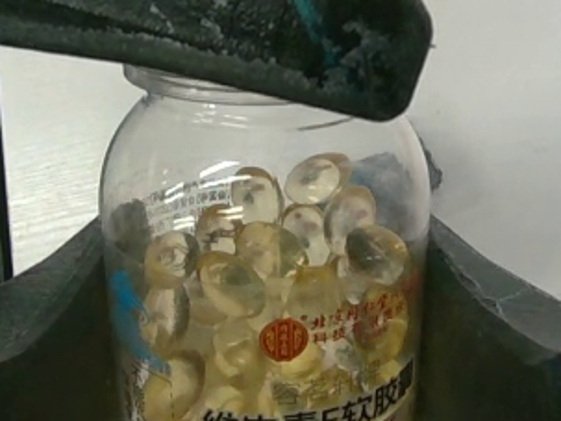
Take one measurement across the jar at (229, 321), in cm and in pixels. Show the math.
Actual size ≈ 4.6 cm
Endpoints: (113, 321), (419, 321)
Apparent size = 419 - 113 = 306 px
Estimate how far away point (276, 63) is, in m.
0.07
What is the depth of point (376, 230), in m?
0.10
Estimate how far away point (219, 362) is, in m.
0.10
